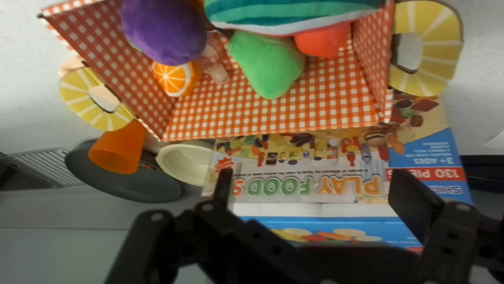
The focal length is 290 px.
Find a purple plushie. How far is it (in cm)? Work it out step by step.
Location: (163, 26)
Endpoints: (124, 32), (205, 32)
Size in the image = 205 - 124 = 81 px
Actual size ≈ 7.3 cm
Depth = focal length × actual size / size in the image = 290 × 7.3 / 81 = 26.1 cm
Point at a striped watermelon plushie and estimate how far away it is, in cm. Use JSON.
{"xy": [277, 18], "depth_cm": 18.7}
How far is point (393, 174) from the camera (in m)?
0.156
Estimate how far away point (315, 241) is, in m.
0.349
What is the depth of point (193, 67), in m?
0.315
